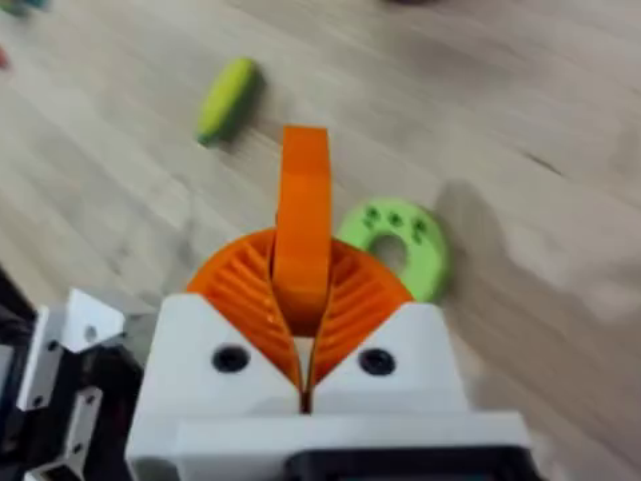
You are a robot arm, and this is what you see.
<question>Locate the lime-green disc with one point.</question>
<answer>(x=398, y=241)</answer>
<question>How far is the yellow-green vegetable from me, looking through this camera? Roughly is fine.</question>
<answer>~45 cm</answer>
